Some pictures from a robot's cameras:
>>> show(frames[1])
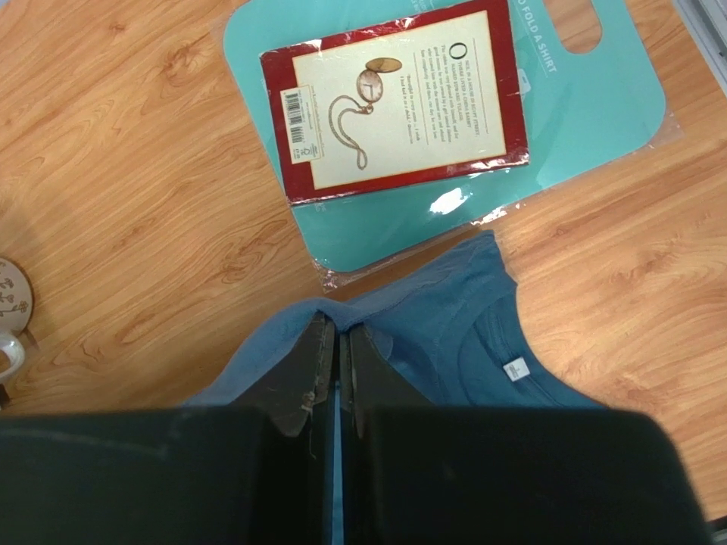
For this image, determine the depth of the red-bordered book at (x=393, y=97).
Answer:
around 39.1 cm
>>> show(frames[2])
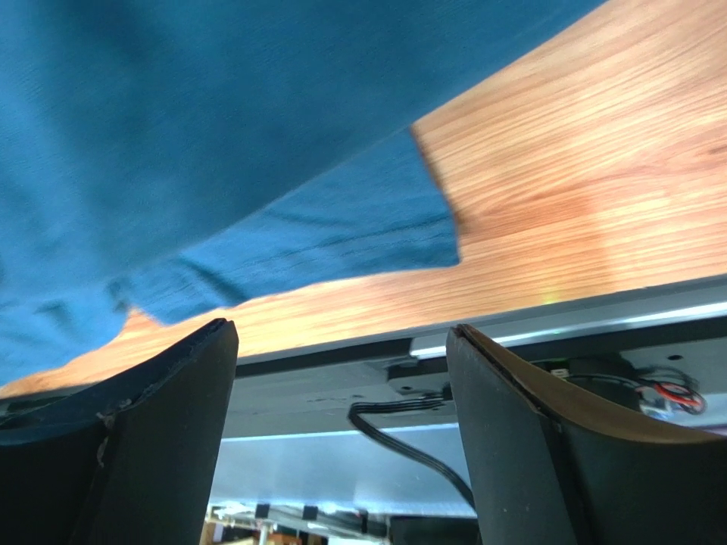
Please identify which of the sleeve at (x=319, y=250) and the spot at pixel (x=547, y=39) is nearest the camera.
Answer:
the spot at pixel (x=547, y=39)
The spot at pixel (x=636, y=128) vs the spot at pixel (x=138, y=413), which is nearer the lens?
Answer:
the spot at pixel (x=138, y=413)
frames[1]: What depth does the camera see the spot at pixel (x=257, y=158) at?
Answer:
around 43.1 cm
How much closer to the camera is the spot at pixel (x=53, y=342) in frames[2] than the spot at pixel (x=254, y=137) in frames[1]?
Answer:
11.1 cm
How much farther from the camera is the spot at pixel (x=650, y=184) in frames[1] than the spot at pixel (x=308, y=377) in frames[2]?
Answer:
5.3 cm
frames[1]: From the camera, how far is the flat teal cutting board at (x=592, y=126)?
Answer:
around 38.6 cm
